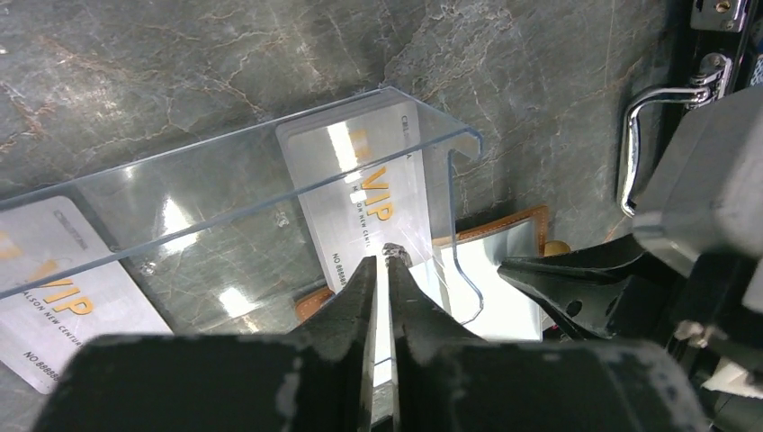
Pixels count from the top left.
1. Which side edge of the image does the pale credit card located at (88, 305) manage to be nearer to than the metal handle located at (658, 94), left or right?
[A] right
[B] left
B
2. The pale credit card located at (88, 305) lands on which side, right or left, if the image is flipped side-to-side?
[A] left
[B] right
B
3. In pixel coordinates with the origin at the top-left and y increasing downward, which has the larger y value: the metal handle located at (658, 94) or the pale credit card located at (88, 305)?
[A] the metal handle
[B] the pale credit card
B
